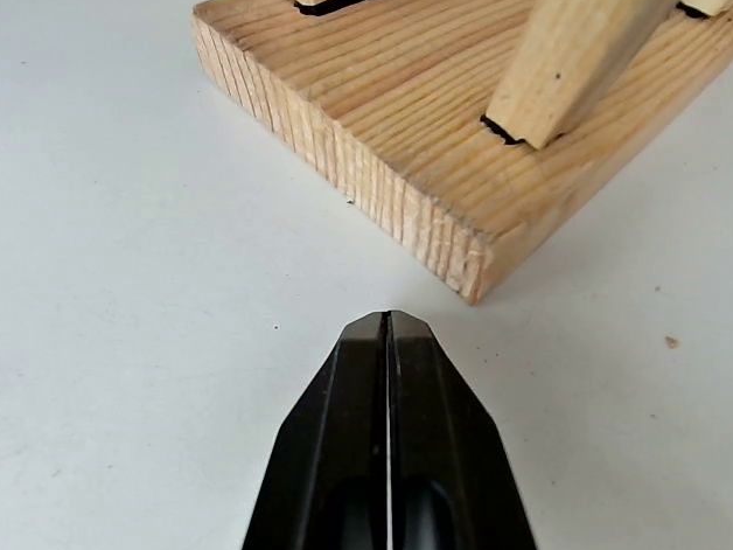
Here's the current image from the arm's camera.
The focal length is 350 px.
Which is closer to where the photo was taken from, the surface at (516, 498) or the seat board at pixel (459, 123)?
The surface at (516, 498)
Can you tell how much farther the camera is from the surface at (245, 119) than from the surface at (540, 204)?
Around 4.5 cm
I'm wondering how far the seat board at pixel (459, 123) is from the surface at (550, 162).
Around 3.1 cm
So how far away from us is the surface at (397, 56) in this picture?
Around 13.4 cm
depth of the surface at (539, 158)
Around 11.0 cm
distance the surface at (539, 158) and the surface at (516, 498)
Around 9.6 cm
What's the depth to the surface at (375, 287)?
Around 11.2 cm
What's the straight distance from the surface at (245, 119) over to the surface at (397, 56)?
Around 6.2 cm
